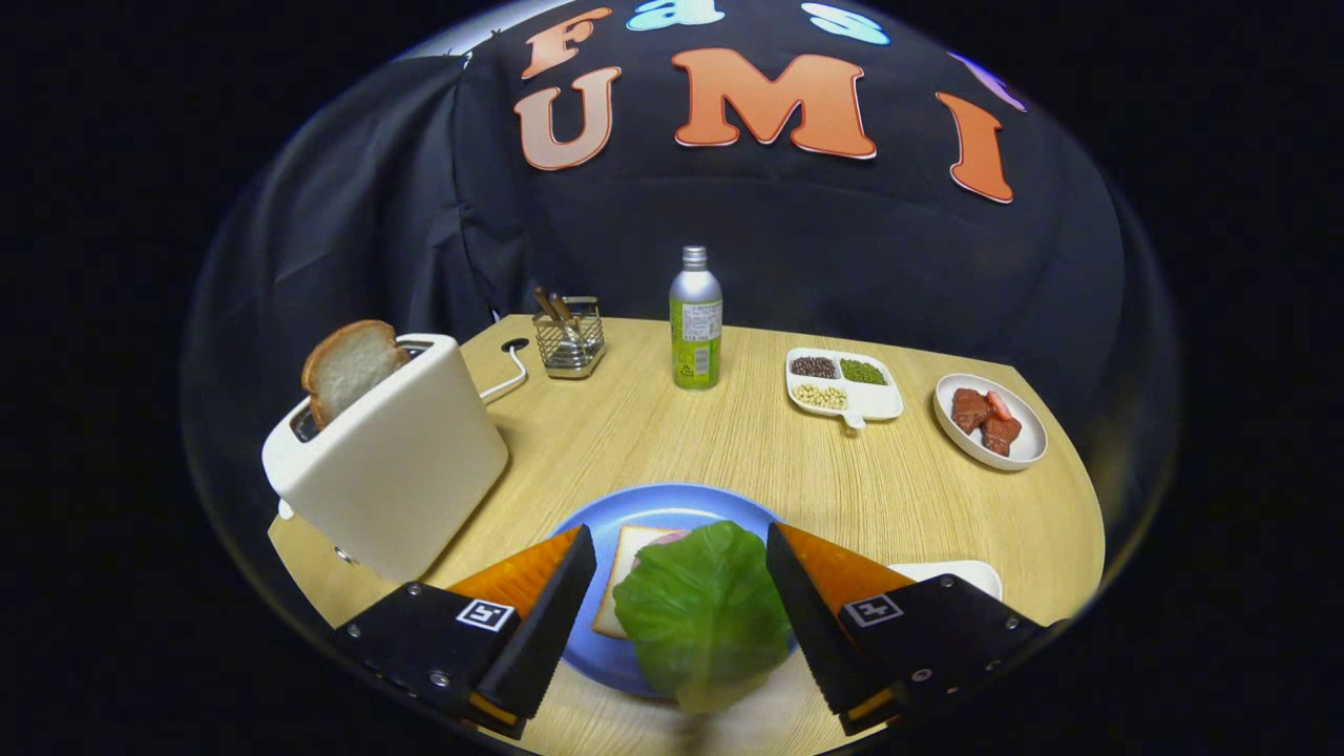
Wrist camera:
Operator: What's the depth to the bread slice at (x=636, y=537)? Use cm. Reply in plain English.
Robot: Approximately 23.5 centimetres.
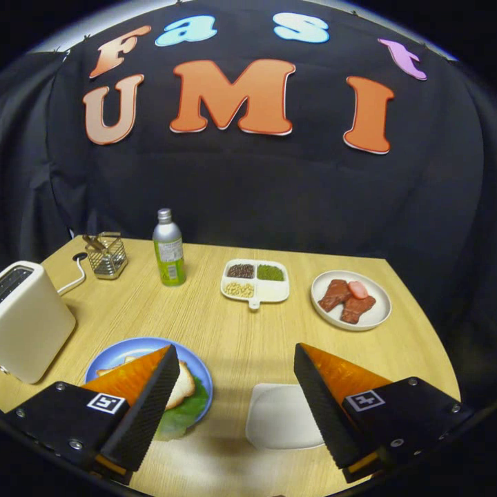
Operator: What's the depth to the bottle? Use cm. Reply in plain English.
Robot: Approximately 45.3 centimetres.
